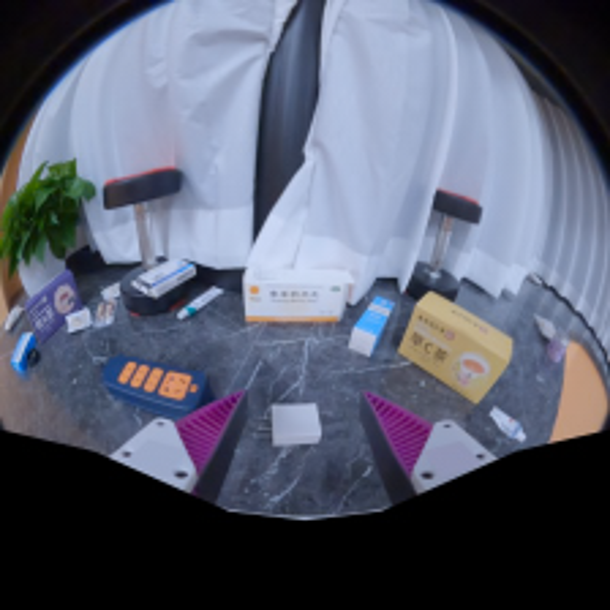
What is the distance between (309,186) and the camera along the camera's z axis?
1.196 ft

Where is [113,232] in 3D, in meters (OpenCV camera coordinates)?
(-0.478, -0.177, 0.422)

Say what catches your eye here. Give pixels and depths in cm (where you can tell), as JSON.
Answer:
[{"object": "power strip", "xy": [153, 382], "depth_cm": 23.7}, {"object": "small flat square", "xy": [295, 423], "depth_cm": 23.0}, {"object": "larger box", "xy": [456, 347], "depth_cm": 28.4}, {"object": "curtain", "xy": [382, 123], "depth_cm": 27.0}, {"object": "plant", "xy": [44, 213]}]

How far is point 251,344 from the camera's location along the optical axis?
0.367 metres

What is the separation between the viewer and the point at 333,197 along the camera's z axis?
1.190 ft

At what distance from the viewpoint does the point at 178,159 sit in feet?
1.060

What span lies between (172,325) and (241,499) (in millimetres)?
318

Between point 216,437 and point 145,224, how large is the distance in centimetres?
43.0

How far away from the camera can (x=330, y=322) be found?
0.430 m

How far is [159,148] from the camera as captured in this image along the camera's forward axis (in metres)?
0.318

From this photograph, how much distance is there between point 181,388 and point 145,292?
20.3cm

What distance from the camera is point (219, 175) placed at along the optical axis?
343 mm

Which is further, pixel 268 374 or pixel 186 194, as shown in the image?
pixel 186 194

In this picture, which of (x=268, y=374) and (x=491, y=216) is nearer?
(x=268, y=374)

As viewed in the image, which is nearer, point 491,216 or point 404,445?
point 404,445

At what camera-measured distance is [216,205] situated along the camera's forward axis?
37.6 cm

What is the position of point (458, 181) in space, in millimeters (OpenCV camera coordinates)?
(380, -304, 436)

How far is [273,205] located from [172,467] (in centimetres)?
39.1
